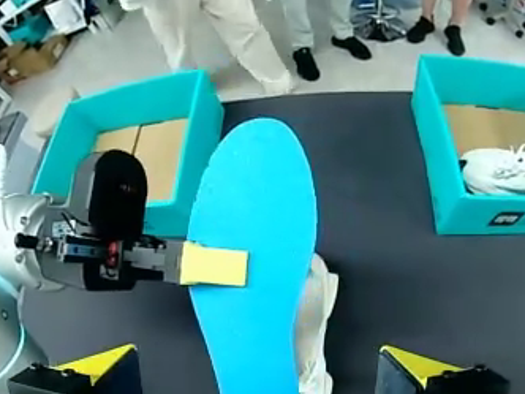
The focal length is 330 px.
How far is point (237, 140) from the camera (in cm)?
22.8
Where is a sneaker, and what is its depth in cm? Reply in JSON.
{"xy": [350, 43], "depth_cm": 167.0}
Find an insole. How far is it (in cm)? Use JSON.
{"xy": [255, 206], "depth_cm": 21.6}
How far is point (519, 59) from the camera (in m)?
1.535
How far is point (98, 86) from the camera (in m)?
2.169
